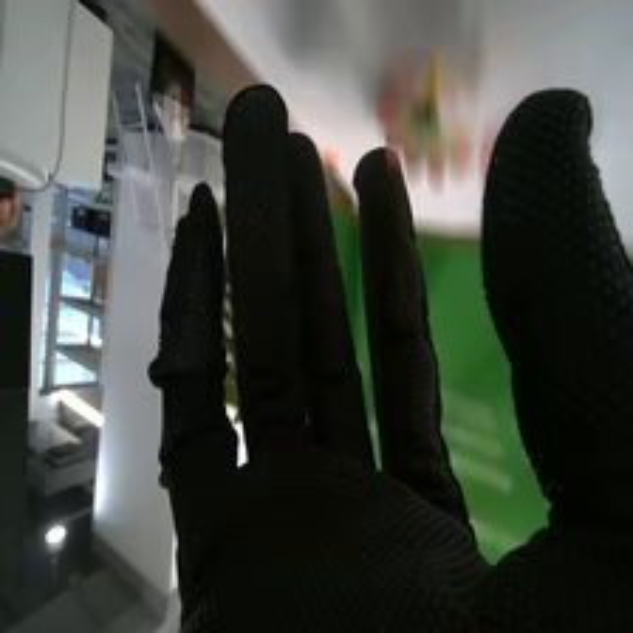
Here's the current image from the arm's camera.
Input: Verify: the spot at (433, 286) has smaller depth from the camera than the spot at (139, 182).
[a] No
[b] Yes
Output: [b]
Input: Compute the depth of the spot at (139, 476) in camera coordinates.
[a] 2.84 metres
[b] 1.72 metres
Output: [a]
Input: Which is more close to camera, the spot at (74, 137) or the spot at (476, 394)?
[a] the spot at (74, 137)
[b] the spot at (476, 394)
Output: [b]
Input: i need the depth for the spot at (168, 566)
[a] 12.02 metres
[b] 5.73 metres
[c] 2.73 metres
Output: [c]
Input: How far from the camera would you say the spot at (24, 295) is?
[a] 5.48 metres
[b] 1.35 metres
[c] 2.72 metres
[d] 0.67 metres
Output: [d]
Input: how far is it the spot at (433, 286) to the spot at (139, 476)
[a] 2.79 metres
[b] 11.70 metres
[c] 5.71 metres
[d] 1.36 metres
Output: [a]
